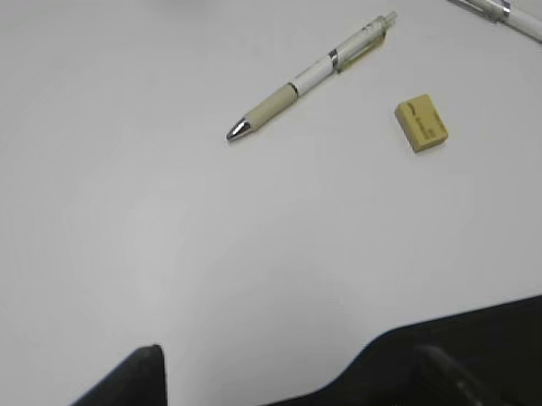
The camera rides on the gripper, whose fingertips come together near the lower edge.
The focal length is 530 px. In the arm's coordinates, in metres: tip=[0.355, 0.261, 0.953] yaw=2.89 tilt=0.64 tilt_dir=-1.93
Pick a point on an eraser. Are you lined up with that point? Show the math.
Eraser: at (418, 117)
Spot straight below the gripper: (252, 392)
Error right in the picture ≈ 0.101 m
Error up in the picture ≈ 0.169 m
Picture right, in the arm's axes = (cos(yaw), sin(yaw)) = (cos(2.89), sin(2.89)) = (-0.969, 0.249)
Picture up, in the arm's axes = (-sin(yaw), cos(yaw)) = (-0.249, -0.969)
Move = error right * picture right + error up * picture up = 0.101 * (-0.969, 0.249) + 0.169 * (-0.249, -0.969) = (-0.140, -0.139) m
Goal = tip + move = (0.355, 0.261) + (-0.140, -0.139) = (0.215, 0.122) m
Distance to move = sqrt((-0.140)^2 + (-0.139)^2) = 0.197 m
Lined up (within 0.02 m)? 0.197 >= 0.02, so no
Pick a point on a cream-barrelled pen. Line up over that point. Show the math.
Cream-barrelled pen: at (372, 35)
Spot straight below the gripper: (252, 392)
Error right in the picture ≈ 0.075 m
Error up in the picture ≈ 0.229 m
Picture right, in the arm's axes = (cos(yaw), sin(yaw)) = (cos(2.89), sin(2.89)) = (-0.969, 0.249)
Picture up, in the arm's axes = (-sin(yaw), cos(yaw)) = (-0.249, -0.969)
Move = error right * picture right + error up * picture up = 0.075 * (-0.969, 0.249) + 0.229 * (-0.249, -0.969) = (-0.130, -0.203) m
Goal = tip + move = (0.355, 0.261) + (-0.130, -0.203) = (0.225, 0.058) m
Distance to move = sqrt((-0.130)^2 + (-0.203)^2) = 0.241 m
Already lined up (within 0.02 m)? 0.241 >= 0.02, so no
